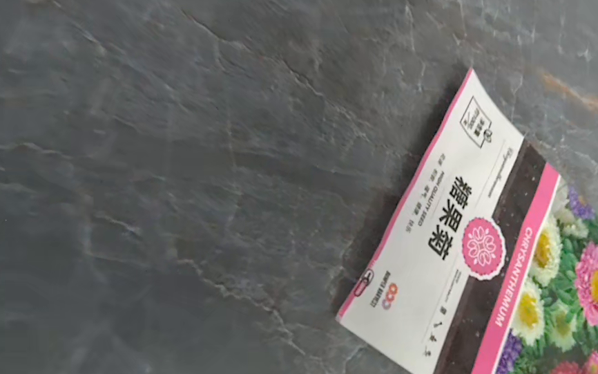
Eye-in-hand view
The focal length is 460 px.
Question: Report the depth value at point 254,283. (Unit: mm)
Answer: About 150 millimeters.

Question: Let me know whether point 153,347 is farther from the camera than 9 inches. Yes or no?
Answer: No.

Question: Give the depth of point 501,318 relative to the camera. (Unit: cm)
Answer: About 17.6 centimeters.

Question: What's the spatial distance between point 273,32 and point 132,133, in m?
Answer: About 0.056 meters.

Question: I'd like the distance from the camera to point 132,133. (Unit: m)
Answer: About 0.149 meters.

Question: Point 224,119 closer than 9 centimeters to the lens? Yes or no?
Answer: No.

